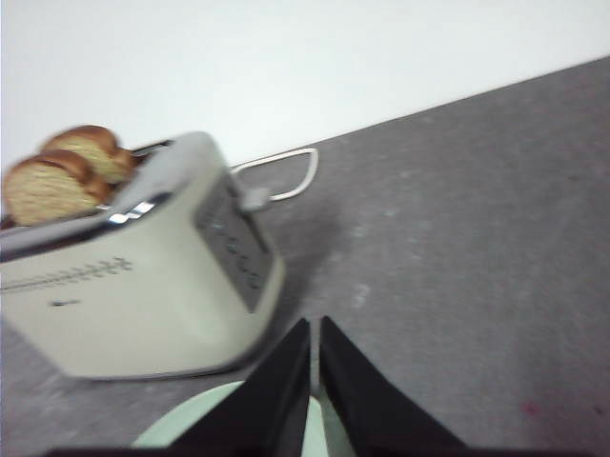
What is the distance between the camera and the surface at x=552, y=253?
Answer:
Somewhere near 37.1 cm.
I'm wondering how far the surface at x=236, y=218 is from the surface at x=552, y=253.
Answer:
roughly 27.4 cm
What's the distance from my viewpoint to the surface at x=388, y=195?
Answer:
I'd estimate 54.4 cm.
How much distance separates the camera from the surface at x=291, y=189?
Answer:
Approximately 66.0 cm.
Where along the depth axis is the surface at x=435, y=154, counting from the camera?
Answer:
The camera is 58.6 cm from the surface at x=435, y=154.
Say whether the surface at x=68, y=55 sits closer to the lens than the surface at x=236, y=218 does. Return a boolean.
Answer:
False
